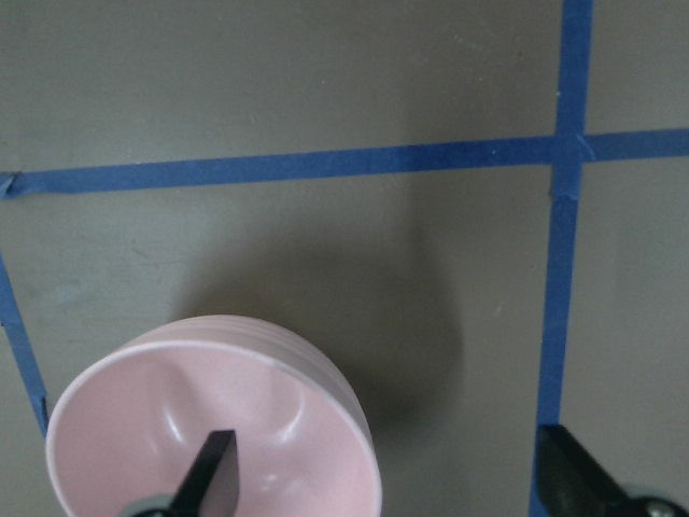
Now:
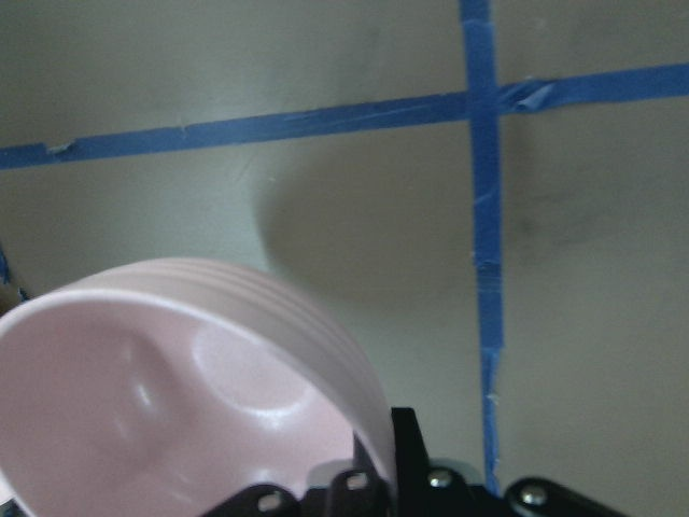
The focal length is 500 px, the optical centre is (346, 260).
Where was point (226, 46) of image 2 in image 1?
out of view
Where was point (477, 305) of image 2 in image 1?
[10, 358]
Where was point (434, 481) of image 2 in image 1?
on the gripper
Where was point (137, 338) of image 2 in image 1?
out of view
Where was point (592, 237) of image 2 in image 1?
[79, 300]
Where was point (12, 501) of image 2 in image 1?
out of view
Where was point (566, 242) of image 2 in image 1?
[61, 305]
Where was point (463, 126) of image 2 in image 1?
out of view
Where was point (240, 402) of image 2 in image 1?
out of view
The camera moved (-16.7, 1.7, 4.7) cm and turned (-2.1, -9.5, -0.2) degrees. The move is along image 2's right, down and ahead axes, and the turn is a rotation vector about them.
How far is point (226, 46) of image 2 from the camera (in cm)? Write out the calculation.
In image 1: out of view, so can't triangulate
Depth ≈ 18.5 cm
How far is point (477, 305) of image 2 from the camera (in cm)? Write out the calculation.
In image 1: (10, 358)
Lens distortion: small
Without the rotation = (10, 358) rotated by (2.1, 9.5, 0.2) degrees = (120, 330)
Disparity in x = 120 - 477 = -357 px
Pixels from centre = 120 - 346 = -226 px
Depth = (focal length × move right - pixels from centre × move ahead) / disparity = (500 × (-16.7) - (-226) × 4.7) / (-357) = (-8350 - (-1062.2)) / (-357) = -7287.8 / (-357) = 20.4 cm
